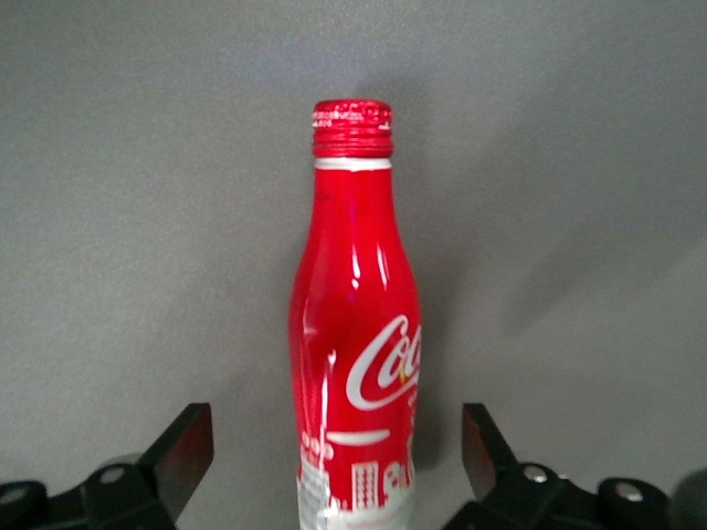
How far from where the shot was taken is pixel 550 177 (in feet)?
0.585

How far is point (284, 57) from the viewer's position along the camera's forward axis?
16.1cm

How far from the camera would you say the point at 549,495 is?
9.9cm

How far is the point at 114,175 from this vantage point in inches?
6.69

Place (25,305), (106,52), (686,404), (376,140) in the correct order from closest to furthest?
(376,140) → (106,52) → (25,305) → (686,404)

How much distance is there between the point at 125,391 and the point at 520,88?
218 millimetres

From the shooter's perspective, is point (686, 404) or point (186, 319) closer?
point (186, 319)

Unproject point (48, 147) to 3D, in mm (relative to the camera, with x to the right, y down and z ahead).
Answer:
(-122, -47, 166)

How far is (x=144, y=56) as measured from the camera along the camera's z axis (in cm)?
15.9

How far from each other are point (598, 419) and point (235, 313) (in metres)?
0.185

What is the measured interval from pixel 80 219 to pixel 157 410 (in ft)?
0.307

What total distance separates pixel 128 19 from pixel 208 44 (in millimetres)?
29

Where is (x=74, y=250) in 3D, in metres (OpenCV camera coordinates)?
(-0.119, -0.007, 0.177)

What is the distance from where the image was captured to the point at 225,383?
19.7 cm

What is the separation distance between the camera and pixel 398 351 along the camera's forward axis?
14.1 centimetres

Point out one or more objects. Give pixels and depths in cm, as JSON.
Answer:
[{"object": "coke bottle", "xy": [356, 343], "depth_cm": 13.6}]

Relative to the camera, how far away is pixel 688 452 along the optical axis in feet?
0.723

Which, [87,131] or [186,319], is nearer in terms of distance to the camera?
[87,131]
